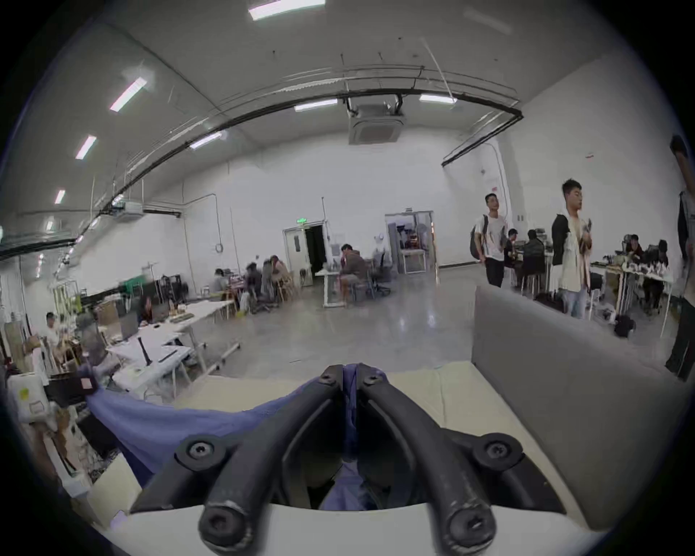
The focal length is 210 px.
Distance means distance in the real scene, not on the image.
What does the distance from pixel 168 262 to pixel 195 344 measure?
8.040 metres

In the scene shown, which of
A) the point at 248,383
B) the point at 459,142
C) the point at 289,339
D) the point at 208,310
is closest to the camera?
the point at 248,383

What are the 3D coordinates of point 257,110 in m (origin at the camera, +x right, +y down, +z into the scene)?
(-1.468, -2.739, 2.402)

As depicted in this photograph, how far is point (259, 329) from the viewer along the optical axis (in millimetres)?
3510

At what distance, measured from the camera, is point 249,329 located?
11.768ft

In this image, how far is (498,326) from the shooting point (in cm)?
78.8

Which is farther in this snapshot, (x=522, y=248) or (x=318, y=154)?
(x=318, y=154)

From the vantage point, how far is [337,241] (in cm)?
674.7

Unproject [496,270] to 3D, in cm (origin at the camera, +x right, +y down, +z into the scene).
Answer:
(204.2, -10.0, 234.2)

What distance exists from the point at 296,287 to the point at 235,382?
580.7 cm

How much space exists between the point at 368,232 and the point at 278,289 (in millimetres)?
3462

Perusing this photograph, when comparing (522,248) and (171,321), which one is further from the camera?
(522,248)

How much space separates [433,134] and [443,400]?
8.186m

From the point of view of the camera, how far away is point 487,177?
586.9cm

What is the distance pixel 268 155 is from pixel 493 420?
27.387 feet

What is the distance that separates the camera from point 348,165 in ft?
20.631

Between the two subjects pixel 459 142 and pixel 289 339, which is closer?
pixel 289 339

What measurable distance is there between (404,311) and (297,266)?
174.81 inches

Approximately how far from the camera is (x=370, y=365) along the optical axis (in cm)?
209.8

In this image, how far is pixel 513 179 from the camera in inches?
192.40

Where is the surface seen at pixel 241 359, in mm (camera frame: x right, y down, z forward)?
(-1418, 1096, 2405)

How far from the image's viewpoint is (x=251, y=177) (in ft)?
20.870

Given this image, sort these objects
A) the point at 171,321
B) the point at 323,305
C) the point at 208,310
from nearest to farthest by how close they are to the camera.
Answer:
the point at 171,321 < the point at 208,310 < the point at 323,305
